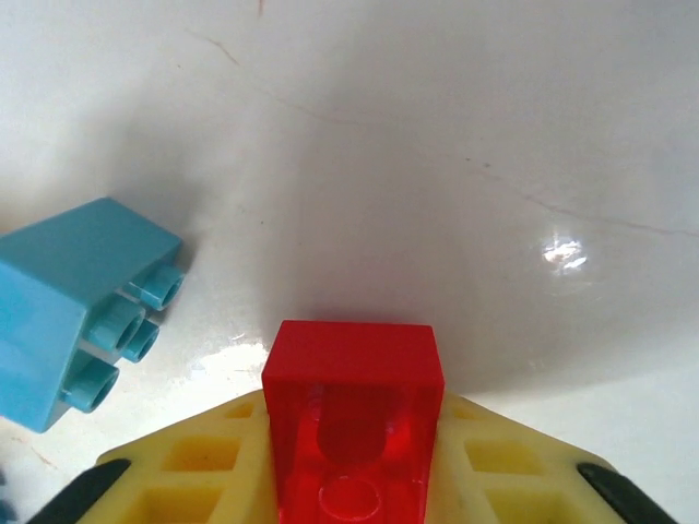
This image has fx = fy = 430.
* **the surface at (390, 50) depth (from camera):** 0.075 m
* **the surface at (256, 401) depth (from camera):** 0.085 m
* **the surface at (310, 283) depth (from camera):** 0.094 m
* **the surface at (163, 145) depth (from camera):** 0.086 m
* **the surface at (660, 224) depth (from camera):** 0.082 m
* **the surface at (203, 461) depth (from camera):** 0.072 m
